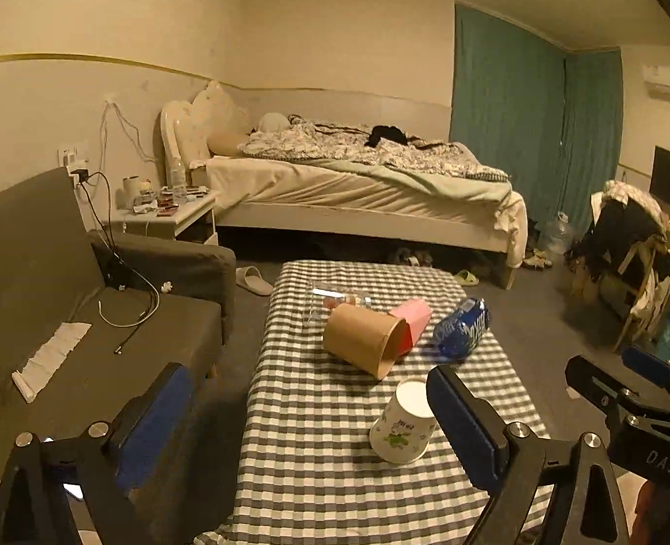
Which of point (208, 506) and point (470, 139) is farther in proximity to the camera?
point (470, 139)

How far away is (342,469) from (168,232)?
1.03 m

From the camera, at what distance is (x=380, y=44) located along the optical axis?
231.9cm

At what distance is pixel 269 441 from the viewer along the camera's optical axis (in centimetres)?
28.2

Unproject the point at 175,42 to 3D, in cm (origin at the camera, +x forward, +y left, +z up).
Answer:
(119.6, 89.3, 137.8)

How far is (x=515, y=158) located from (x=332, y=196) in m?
2.61

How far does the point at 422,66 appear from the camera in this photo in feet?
7.91

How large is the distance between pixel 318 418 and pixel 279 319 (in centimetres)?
19.2

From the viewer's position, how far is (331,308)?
0.49 m

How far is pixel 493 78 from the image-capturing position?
2.42 meters

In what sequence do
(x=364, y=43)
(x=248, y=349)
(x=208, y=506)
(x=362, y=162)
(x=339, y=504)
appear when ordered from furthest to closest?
(x=364, y=43) > (x=362, y=162) > (x=248, y=349) > (x=208, y=506) > (x=339, y=504)

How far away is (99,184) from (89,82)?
1.468ft

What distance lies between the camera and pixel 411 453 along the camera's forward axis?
0.27 m

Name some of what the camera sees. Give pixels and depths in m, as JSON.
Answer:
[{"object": "grey sofa", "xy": [50, 300], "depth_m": 0.573}]

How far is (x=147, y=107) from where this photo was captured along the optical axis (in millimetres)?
1130

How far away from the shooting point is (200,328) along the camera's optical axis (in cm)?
73.8

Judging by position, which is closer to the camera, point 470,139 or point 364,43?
point 364,43

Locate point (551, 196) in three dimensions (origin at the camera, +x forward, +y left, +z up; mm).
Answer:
(2936, -2714, 951)
